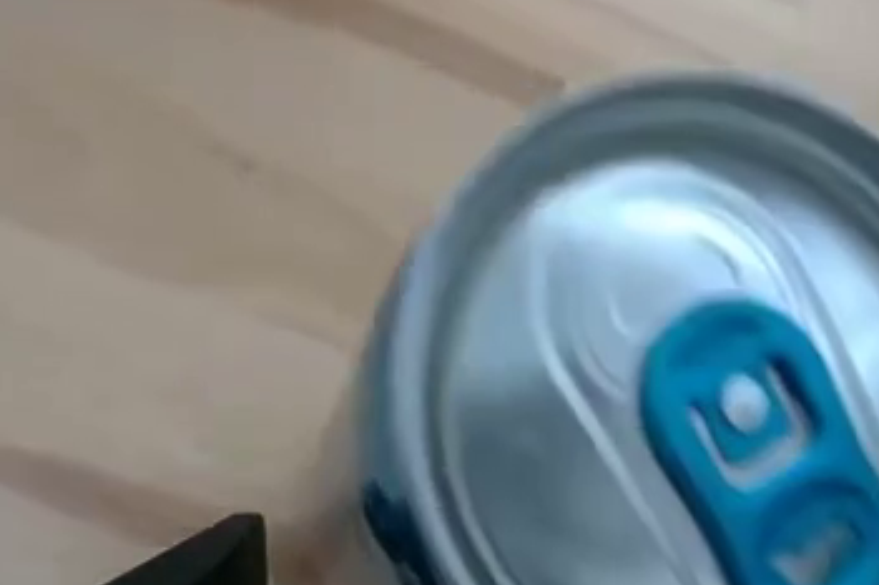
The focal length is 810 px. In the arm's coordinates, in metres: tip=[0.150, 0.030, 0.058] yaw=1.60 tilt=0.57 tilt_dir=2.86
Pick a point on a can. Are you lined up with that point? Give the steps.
Can: at (709, 425)
Going straight down, the gripper lands at: (525, 539)
Offset right in the image ~ -0.002 m
Offset up in the image ~ 0.007 m
Image right, in the arm's axes = (cos(yaw), sin(yaw)) = (cos(1.60), sin(1.60)) = (-0.029, 1.000)
Image up, in the arm's axes = (-sin(yaw), cos(yaw)) = (-1.000, -0.029)
Move = offset right * image right + offset up * image up = -0.002 * (-0.029, 1.000) + 0.007 * (-1.000, -0.029) = (-0.007, -0.002) m
Goal = tip + move = (0.150, 0.030) + (-0.007, -0.002) = (0.143, 0.028) m
Length of the move = sqrt((-0.007)**2 + (-0.002)**2) = 0.007 m
Lined up (within 0.02 m)? 0.007 < 0.02, so yes
